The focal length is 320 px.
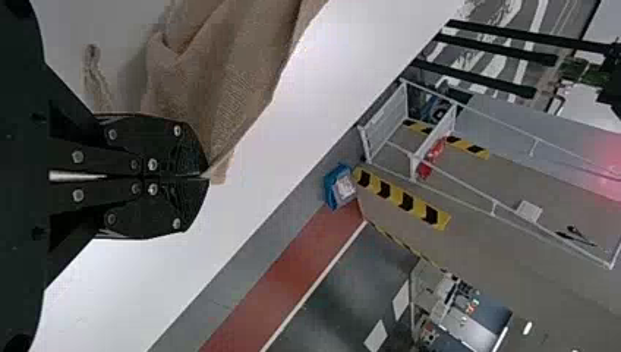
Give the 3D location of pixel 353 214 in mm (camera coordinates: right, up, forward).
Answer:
(359, -376, 2978)

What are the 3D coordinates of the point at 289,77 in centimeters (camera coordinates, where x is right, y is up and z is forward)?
(-3.9, 14.6, 47.6)

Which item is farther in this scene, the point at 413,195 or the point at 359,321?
the point at 359,321

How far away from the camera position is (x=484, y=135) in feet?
7.969

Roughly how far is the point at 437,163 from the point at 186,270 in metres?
2.205

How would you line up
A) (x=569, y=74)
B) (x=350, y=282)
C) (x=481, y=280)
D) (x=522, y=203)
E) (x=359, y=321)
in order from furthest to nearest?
1. (x=569, y=74)
2. (x=359, y=321)
3. (x=350, y=282)
4. (x=481, y=280)
5. (x=522, y=203)

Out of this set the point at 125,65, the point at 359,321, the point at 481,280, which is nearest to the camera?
the point at 125,65

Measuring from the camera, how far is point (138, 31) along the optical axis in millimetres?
310

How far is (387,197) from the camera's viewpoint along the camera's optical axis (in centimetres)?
237.5

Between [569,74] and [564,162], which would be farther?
[569,74]

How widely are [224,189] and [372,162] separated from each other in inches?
83.42

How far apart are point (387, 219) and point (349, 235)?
55.1 cm

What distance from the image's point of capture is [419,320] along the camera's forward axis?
10209 millimetres

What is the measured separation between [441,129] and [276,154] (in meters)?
1.943

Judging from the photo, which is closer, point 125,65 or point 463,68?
point 125,65

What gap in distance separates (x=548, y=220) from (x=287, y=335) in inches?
94.65

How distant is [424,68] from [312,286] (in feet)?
6.930

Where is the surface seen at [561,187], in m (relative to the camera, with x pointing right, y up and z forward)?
(1.606, -0.081, 2.053)

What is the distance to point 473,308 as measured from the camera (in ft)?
33.601

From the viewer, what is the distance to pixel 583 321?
6.035ft

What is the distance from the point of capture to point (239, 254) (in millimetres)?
1939

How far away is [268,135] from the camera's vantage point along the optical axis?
1.638 ft

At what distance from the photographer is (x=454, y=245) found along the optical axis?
88.03 inches
